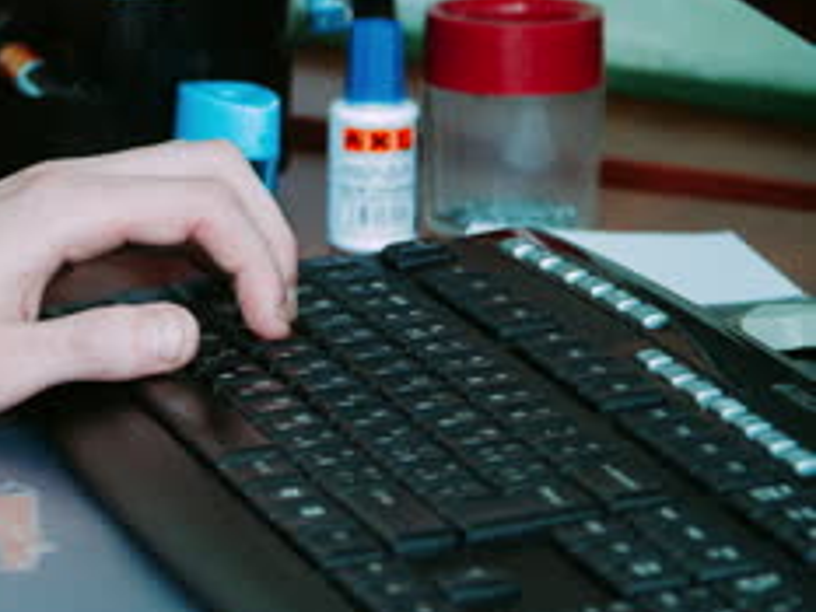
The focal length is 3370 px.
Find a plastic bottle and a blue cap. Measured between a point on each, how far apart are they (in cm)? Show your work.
Plastic bottle: pixel (372, 145), depth: about 129.0 cm
Blue cap: pixel (232, 120), depth: about 129.8 cm
Offset across the image: about 5.4 cm
Depth offset = 129.8 - 129.0 = 0.8 cm
Straight-line distance = sqrt(offset across the image^2 + depth offset^2) = sqrt(5.4^2 + 0.8^2) = 5.5 cm
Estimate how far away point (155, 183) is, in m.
1.160
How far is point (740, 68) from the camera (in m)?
1.469
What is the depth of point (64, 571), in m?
1.017
